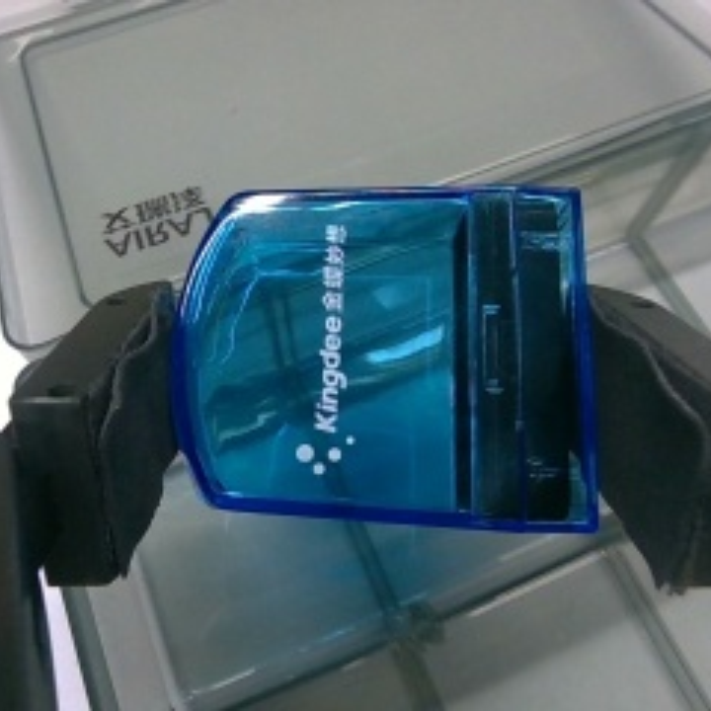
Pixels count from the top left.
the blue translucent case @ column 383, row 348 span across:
6.2 cm
